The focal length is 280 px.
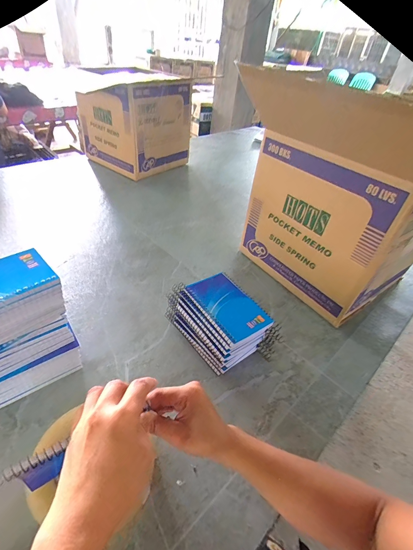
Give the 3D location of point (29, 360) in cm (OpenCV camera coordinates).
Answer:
(-23.6, 11.4, 37.6)

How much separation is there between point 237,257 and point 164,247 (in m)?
0.185

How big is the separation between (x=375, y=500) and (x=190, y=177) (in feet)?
3.388

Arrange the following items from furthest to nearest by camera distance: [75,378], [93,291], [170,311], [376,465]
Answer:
[376,465]
[93,291]
[170,311]
[75,378]

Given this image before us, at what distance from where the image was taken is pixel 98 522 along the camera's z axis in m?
0.189

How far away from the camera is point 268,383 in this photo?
46.0 cm

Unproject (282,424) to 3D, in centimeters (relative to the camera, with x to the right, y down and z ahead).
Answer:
(11.0, 21.8, 41.1)

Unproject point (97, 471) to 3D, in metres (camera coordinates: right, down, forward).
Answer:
(-0.079, 0.142, 0.204)

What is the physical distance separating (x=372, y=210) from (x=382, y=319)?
0.898ft

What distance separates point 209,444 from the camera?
0.301 metres

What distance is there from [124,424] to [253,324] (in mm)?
246

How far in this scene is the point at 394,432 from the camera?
1.312 metres

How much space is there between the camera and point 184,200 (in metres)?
0.932

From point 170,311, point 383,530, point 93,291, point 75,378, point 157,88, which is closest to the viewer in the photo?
point 383,530

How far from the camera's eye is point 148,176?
40.97 inches

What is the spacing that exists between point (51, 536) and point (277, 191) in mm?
557

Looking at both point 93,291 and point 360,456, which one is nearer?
point 93,291

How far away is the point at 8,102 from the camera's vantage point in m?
1.692

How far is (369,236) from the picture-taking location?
448mm

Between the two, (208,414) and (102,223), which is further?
(102,223)

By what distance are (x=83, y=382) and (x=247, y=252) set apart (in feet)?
1.480

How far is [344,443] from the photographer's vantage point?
1.227m

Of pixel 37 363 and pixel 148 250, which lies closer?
pixel 37 363
